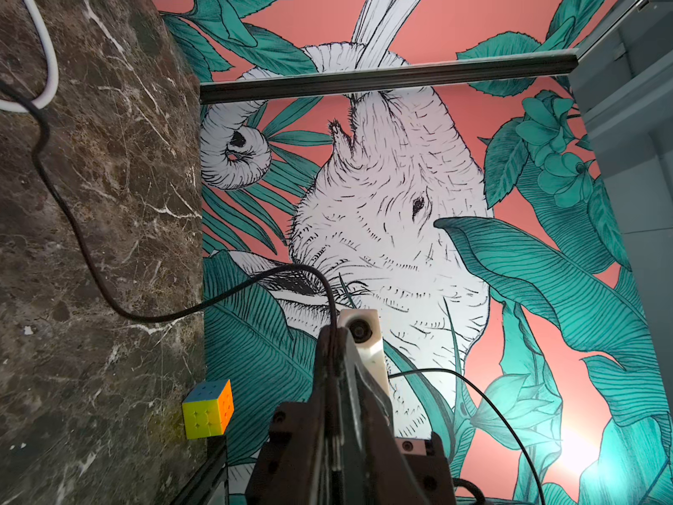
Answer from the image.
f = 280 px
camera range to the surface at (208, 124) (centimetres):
71
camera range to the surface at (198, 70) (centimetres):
65
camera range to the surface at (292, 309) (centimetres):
63
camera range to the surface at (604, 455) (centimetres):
58
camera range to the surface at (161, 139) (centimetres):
45
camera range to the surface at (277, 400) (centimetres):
60
